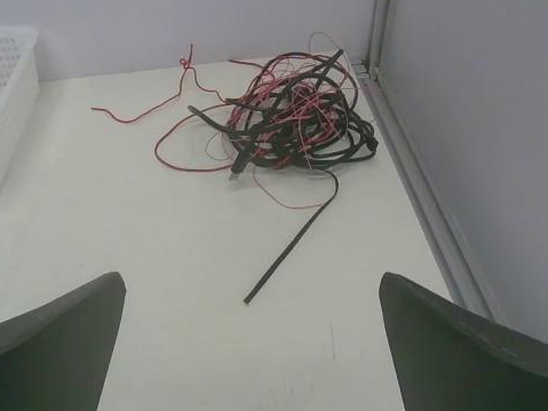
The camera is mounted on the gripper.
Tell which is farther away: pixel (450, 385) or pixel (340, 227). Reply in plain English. From the camera's viewpoint, the farther of pixel (450, 385) and pixel (340, 227) is pixel (340, 227).
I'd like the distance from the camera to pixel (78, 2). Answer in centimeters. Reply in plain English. The range from the camera to pixel (78, 2) is 73.3 centimeters.
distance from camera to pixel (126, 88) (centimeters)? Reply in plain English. Looking through the camera, pixel (126, 88) is about 79.4 centimeters away.
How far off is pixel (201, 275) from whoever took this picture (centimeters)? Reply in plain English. Relative to the camera, pixel (201, 275) sits at a depth of 51.8 centimeters.
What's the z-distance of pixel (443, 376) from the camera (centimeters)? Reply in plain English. The picture puts pixel (443, 376) at a depth of 10.0 centimeters.
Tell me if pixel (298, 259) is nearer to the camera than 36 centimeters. No.
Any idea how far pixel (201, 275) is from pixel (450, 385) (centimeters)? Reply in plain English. As the crow flies, pixel (201, 275) to pixel (450, 385) is 44.1 centimeters.
